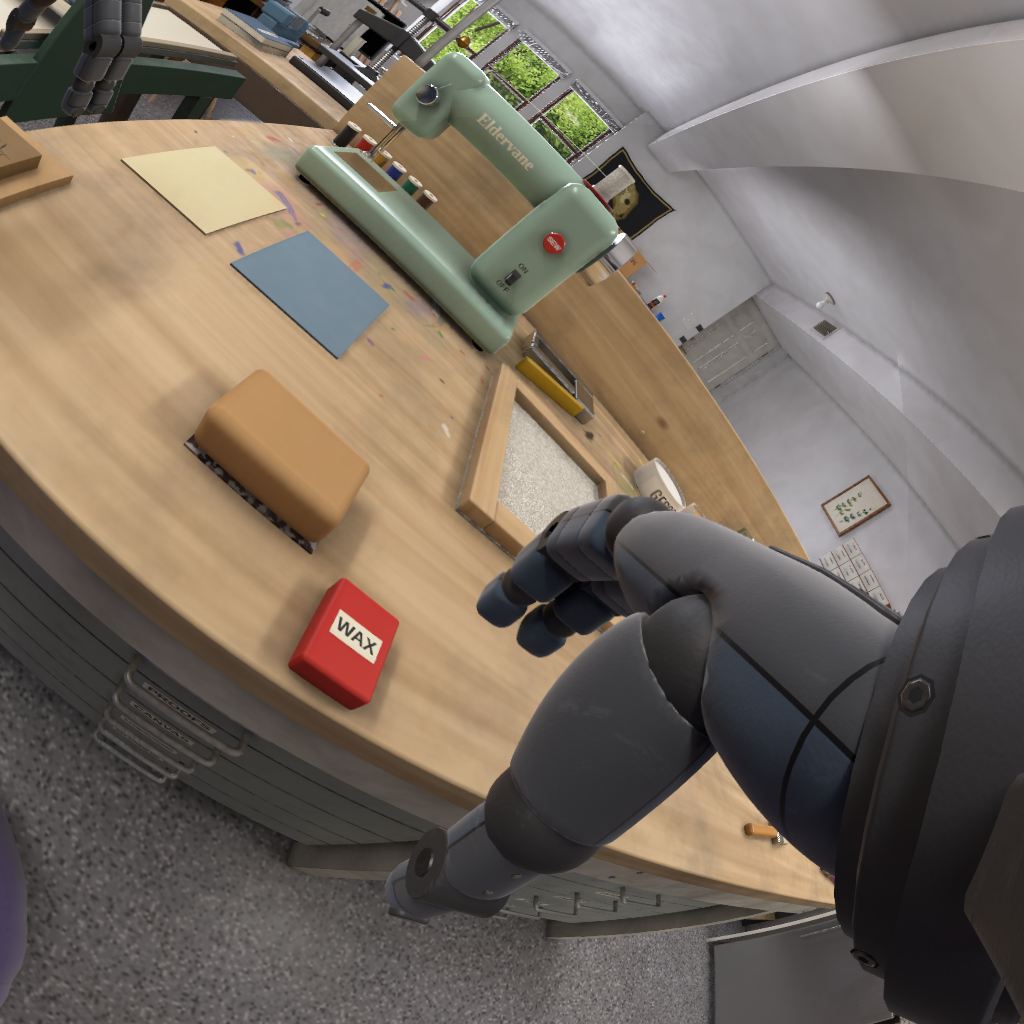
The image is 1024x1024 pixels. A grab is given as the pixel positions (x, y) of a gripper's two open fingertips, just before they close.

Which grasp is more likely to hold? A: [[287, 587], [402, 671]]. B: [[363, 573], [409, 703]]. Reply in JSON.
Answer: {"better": "A", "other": "slips"}

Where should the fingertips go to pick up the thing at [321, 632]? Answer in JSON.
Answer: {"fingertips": [[292, 609], [385, 678]]}

